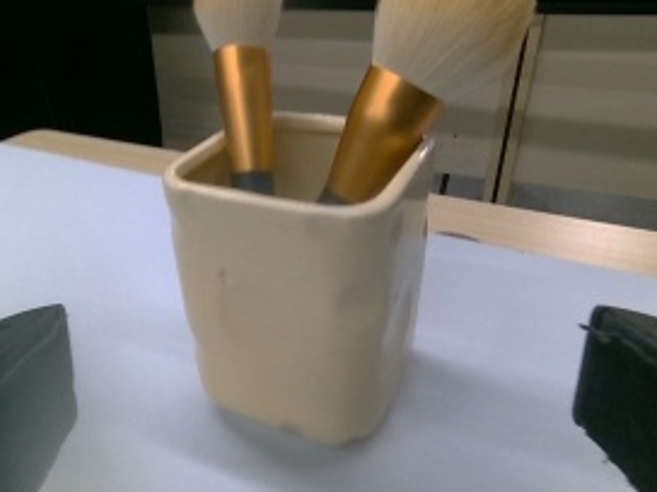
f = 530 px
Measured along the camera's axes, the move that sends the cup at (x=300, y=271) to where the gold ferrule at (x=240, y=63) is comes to 0.8 inches to the left, 3.0 inches up and 1.1 inches forward.
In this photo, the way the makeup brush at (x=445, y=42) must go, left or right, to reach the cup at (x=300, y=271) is left.
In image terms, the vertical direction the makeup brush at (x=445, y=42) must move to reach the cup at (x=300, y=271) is down.
